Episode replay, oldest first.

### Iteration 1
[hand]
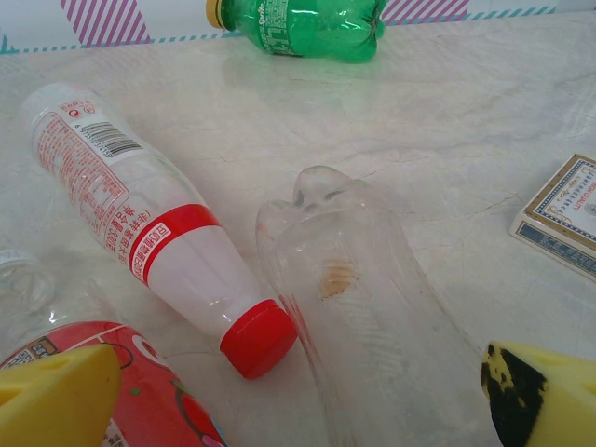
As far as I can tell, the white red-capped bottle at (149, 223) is 16.3 centimetres from the camera.
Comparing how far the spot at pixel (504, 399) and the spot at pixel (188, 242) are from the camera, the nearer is the spot at pixel (504, 399).
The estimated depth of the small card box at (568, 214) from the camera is 17.7 centimetres.
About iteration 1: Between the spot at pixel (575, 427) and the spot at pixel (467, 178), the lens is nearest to the spot at pixel (575, 427).
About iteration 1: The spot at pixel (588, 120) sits 24.4 centimetres from the camera.

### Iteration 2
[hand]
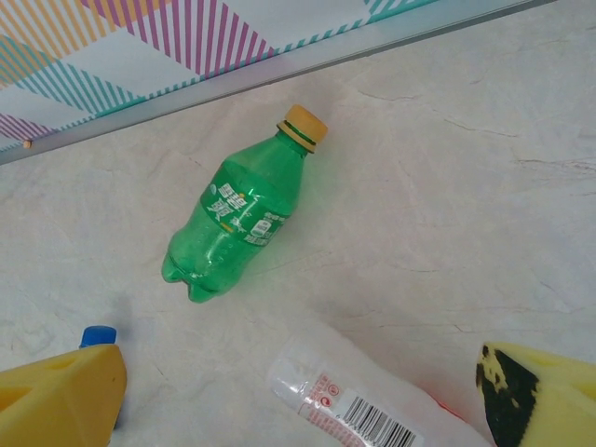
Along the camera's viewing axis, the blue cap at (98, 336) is 35.4 centimetres out.

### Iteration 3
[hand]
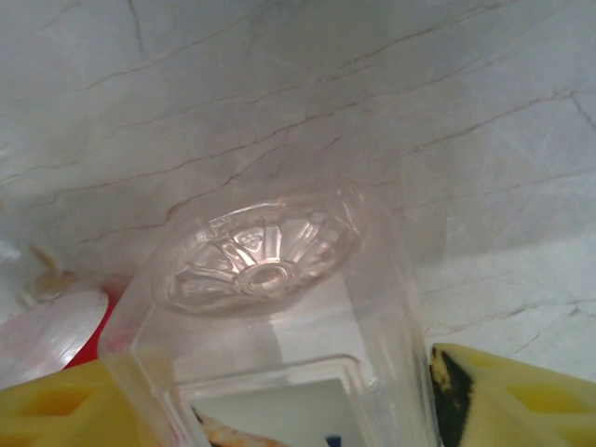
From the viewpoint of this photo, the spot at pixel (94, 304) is 11.9 centimetres away.
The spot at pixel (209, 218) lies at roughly 10.9 centimetres from the camera.
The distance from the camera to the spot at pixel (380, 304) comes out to 11.4 centimetres.

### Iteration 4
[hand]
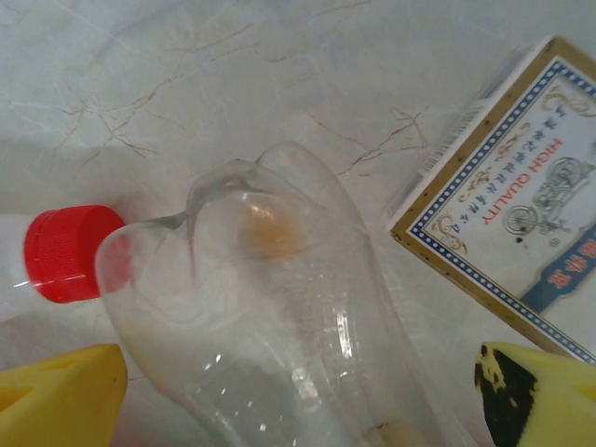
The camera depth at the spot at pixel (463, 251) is 9.7 centimetres.
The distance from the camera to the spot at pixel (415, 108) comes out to 10.7 centimetres.
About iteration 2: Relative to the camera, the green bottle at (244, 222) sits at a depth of 23.4 centimetres.

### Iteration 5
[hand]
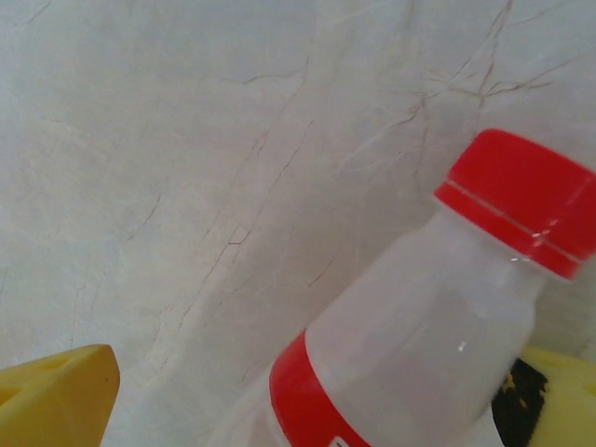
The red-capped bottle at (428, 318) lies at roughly 7.6 centimetres from the camera.
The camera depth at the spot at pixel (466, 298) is 7.5 centimetres.
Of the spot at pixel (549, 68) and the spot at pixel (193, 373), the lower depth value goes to the spot at pixel (549, 68).

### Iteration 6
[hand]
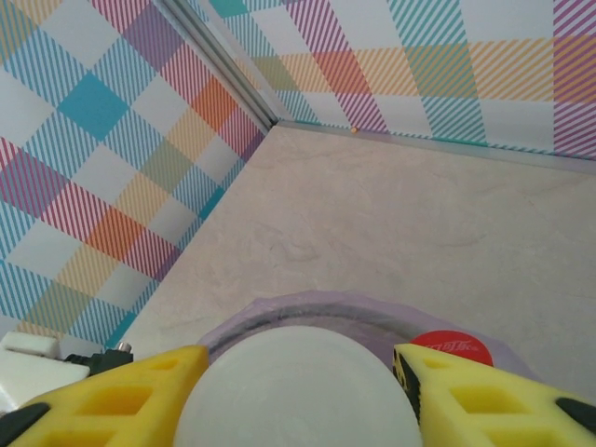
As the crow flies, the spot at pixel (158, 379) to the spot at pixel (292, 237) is 57.2 centimetres.
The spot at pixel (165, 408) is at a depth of 6.4 centimetres.
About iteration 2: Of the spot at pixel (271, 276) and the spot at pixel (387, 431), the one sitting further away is the spot at pixel (271, 276).
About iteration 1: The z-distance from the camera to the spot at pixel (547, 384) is 6.9 centimetres.
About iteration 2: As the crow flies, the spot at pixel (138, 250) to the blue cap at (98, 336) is 9.0 centimetres.
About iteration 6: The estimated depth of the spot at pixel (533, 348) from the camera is 38.1 centimetres.
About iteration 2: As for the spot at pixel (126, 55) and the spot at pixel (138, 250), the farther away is the spot at pixel (138, 250).
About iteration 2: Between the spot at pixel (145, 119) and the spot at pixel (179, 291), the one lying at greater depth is the spot at pixel (145, 119).
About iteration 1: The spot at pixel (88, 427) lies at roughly 8.2 centimetres from the camera.
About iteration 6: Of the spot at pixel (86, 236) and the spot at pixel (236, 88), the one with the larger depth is the spot at pixel (236, 88).
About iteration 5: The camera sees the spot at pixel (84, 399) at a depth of 8.0 centimetres.
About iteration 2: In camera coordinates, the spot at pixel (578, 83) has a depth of 20.4 centimetres.
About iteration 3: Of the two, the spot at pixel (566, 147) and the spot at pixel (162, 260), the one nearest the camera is the spot at pixel (566, 147).
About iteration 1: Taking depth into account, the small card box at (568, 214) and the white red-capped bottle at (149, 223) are 19.9 centimetres apart.
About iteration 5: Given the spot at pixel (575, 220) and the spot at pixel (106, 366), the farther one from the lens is the spot at pixel (106, 366).
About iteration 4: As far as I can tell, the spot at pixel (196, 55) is 11.5 centimetres from the camera.
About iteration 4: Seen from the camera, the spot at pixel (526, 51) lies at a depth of 9.9 centimetres.
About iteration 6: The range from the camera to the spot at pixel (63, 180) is 64.9 centimetres.
